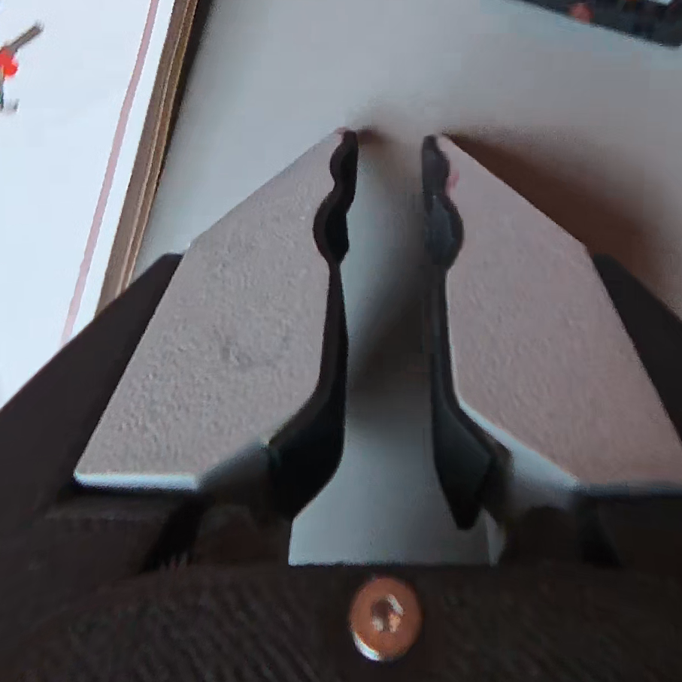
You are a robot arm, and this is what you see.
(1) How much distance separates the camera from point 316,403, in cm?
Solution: About 7.6 cm
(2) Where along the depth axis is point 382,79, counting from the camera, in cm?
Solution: About 14.8 cm
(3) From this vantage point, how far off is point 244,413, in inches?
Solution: About 3.0 in
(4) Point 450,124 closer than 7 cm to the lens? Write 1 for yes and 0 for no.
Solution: 0
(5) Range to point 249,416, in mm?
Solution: About 76 mm
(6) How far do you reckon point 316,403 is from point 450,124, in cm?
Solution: About 9.8 cm
